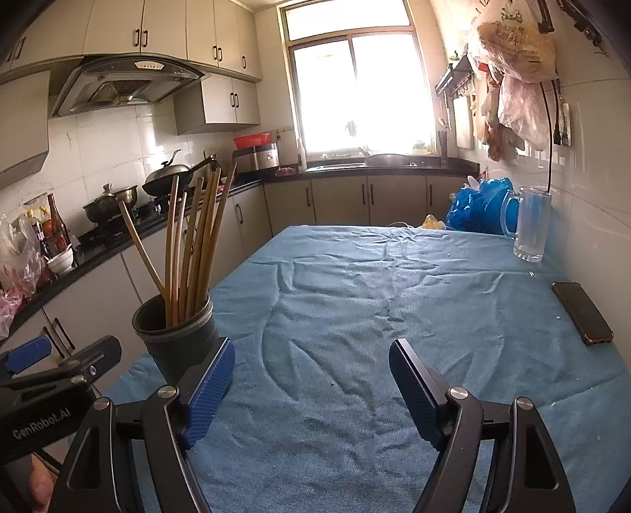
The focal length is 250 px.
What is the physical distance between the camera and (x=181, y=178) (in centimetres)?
119.0

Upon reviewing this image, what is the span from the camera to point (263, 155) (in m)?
1.625

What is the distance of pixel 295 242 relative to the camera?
1.962 feet

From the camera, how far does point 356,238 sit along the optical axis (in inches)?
22.90

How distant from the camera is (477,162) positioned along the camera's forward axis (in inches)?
47.85

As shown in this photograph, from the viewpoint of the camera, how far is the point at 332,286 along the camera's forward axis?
39.9 centimetres

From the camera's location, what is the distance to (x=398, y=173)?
1.398 m

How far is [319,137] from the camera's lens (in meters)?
2.059

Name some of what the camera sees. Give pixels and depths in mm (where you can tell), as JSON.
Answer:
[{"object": "glass mug", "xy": [527, 225]}, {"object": "dark phone", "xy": [583, 313]}, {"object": "blue plastic bag", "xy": [474, 205], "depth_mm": 709}, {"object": "blue cloth", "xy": [356, 319], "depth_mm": 320}]

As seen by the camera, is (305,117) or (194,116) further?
(305,117)

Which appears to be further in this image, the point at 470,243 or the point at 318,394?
the point at 470,243

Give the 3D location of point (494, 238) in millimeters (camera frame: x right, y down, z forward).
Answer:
(450, -54, 512)

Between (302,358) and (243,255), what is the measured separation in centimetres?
134.7

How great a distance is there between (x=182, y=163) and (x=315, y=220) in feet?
3.621

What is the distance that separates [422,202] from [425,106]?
96.1 centimetres

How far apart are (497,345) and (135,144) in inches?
73.26

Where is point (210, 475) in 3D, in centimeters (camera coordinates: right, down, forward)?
(-8.7, 17.8, 13.3)
